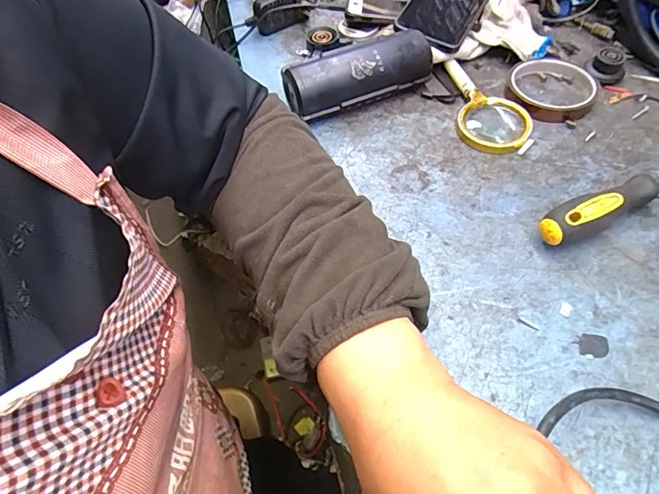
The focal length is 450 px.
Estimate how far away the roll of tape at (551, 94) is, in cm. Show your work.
Endpoints: (505, 90), (598, 90)
Physical size ≈ 9.6 cm
Apparent size = 598 - 505 = 93 px
Distance = focal length · physical size / apparent size = 450 · 9.6 / 93 = 46.5 cm
